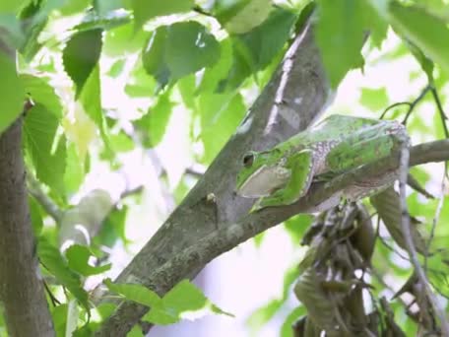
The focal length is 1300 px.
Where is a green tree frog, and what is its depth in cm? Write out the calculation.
Position in the image: (315, 157)
Endpoints: (236, 188), (402, 125)
Span in the image = sqrt((402 - 236)^2 + (188 - 125)^2) = 178 px
True span ≈ 6.8 cm
Distance from the camera = focal length * true span / span in the image = 1300 * 6.8 / 178 = 49.7 cm
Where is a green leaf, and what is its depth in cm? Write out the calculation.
Position in the image: (45, 147)
Endpoints: (34, 105), (58, 193)
Span in the image = sqrt((58 - 34)^2 + (193 - 105)^2) = 91 px
True span ≈ 3.4 cm
Distance from the camera = focal length * true span / span in the image = 1300 * 3.4 / 91 = 48.6 cm
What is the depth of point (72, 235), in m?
0.622
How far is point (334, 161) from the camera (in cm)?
50.4
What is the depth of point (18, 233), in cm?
41.4
